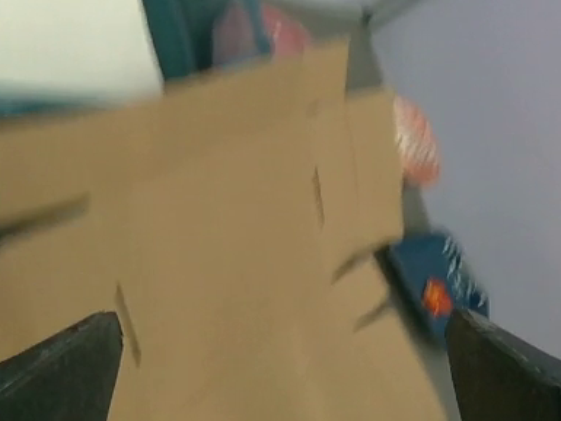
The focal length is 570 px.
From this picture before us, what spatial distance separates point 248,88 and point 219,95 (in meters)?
0.035

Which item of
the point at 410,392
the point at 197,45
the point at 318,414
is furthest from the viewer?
the point at 410,392

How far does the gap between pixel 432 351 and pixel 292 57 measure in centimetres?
40.5

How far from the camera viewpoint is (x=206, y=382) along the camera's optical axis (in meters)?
0.463

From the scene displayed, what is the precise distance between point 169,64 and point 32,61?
0.523 feet

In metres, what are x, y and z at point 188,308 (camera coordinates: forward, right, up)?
(0.460, -0.075, -0.080)

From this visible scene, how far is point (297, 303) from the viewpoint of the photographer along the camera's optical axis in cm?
57.0

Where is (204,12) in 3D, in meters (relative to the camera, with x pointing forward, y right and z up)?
(0.575, -0.075, 0.195)

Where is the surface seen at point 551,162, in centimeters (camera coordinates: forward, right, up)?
(74.2, 35.1, 6.2)

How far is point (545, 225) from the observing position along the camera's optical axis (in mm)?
752

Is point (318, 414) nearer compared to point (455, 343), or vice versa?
point (455, 343)

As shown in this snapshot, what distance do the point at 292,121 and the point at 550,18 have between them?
0.416 metres

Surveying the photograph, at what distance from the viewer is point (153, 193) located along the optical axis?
0.416 meters

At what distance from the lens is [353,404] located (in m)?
0.576

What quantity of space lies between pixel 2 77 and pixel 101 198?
0.105m

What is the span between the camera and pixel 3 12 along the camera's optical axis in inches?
16.04

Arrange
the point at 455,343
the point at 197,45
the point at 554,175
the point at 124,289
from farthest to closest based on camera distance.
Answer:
the point at 554,175, the point at 197,45, the point at 124,289, the point at 455,343

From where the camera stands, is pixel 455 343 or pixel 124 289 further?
pixel 124 289

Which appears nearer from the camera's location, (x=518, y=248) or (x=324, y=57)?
(x=324, y=57)

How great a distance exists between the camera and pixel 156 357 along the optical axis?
1.428 feet

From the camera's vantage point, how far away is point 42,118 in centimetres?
34.7

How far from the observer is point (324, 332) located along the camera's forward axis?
0.582m

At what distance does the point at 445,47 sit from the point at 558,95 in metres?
0.178
